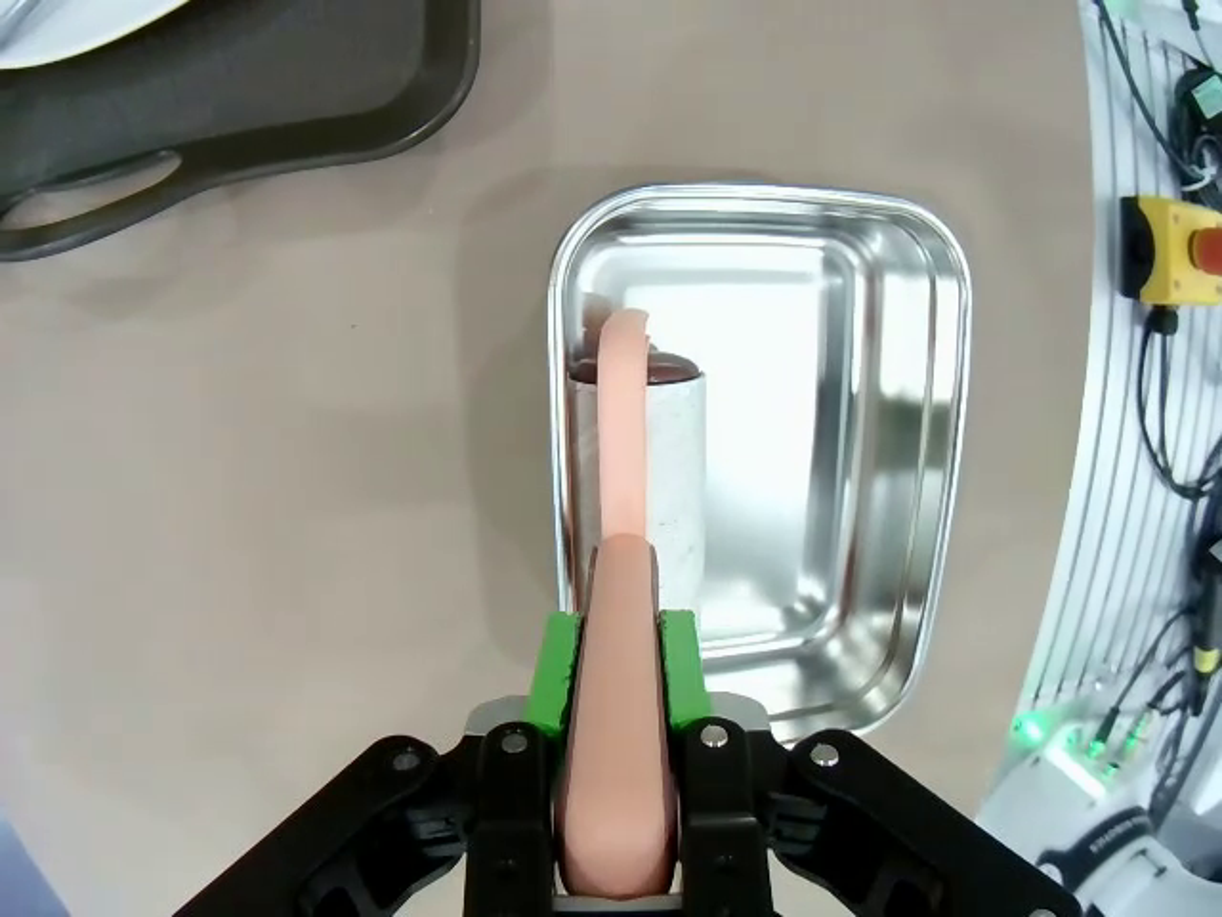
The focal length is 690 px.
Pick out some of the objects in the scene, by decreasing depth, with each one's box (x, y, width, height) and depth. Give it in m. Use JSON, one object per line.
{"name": "silver metal tray", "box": [548, 183, 422, 556], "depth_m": 0.242}
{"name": "white cylinder", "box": [569, 376, 137, 239], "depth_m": 0.189}
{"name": "black plastic tray", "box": [0, 0, 479, 262], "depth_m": 0.185}

